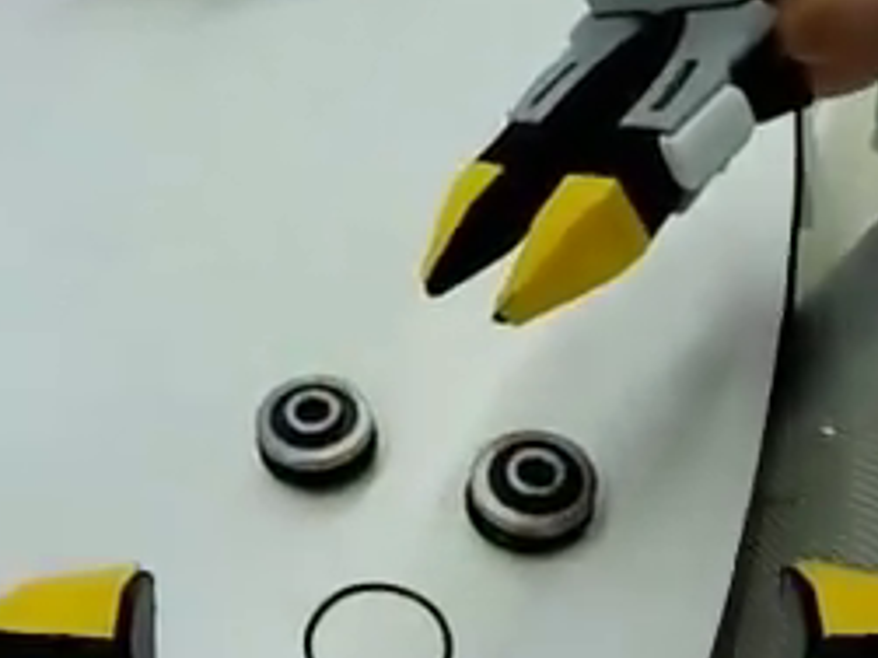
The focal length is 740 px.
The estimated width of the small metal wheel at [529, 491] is 43 mm.
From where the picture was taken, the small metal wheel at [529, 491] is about 229 mm away.
